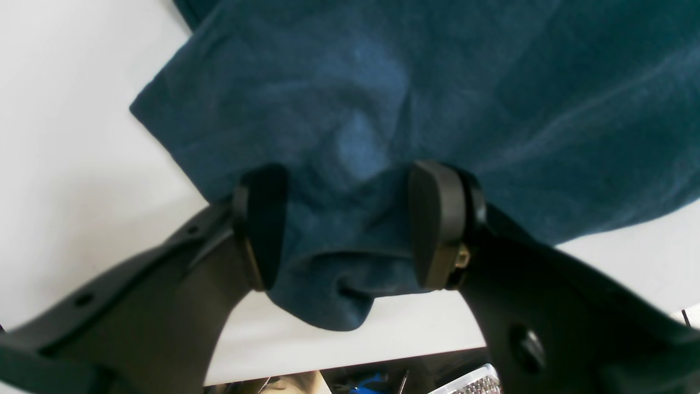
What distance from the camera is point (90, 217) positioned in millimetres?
181

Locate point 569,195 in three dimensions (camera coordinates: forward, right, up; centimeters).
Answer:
(11.4, 8.2, 0.2)

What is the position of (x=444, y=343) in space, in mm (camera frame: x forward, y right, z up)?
(155, 47, -75)

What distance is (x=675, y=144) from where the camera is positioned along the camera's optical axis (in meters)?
0.099

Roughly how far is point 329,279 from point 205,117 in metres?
0.092

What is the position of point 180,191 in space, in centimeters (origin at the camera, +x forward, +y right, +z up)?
(15.7, -9.3, 0.4)

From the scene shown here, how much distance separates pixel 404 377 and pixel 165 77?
575 mm

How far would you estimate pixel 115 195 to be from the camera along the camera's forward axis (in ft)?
0.558

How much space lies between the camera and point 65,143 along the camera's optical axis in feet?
0.537

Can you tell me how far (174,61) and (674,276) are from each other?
223mm

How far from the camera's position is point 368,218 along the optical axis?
0.118 metres

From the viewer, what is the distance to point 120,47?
0.438ft

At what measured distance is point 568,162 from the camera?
0.368 feet

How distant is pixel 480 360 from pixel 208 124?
0.534m

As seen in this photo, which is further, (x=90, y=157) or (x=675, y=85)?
(x=90, y=157)

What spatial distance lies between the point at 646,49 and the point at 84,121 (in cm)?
24.4

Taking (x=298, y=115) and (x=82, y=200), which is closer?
(x=298, y=115)

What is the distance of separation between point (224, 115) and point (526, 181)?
0.126 m

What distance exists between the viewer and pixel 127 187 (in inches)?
6.52

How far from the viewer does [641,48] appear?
0.092m
